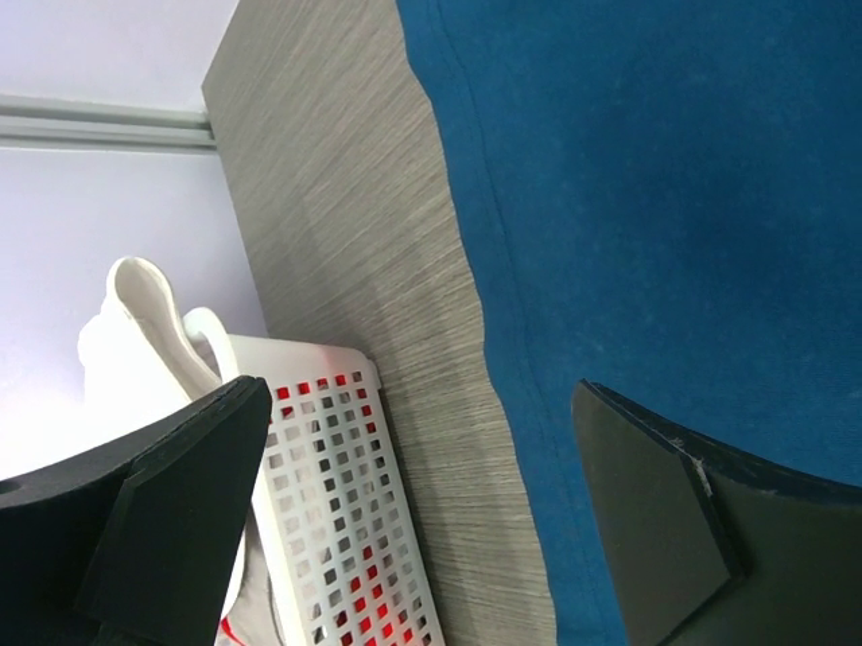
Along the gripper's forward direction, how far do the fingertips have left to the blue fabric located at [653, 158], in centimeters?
8.2
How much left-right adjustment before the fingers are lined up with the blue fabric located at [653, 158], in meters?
0.082 to the right
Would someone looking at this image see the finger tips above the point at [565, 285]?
no
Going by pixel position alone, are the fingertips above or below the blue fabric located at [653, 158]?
below
